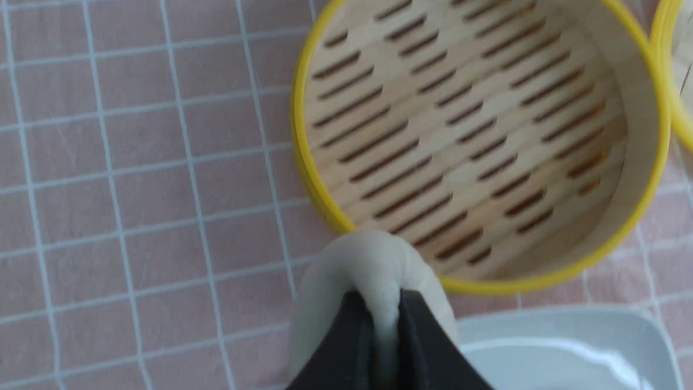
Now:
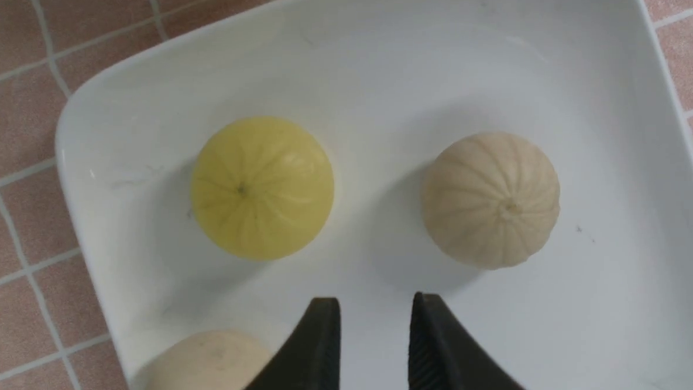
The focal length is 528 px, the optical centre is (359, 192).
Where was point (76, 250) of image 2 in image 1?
out of view
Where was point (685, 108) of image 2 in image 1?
out of view
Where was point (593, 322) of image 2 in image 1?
out of view
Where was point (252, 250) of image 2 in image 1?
out of view
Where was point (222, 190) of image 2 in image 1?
out of view
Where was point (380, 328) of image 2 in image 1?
out of view
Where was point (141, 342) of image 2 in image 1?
out of view
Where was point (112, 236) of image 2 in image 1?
out of view
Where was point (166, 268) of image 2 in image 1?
out of view
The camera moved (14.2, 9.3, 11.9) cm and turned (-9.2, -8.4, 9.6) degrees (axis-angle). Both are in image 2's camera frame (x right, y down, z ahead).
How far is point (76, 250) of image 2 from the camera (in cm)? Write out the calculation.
In image 1: out of view, so can't triangulate
Depth by eye ≈ 23.0 cm
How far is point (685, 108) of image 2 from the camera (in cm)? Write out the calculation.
In image 1: out of view, so can't triangulate
Depth by eye ≈ 22.7 cm
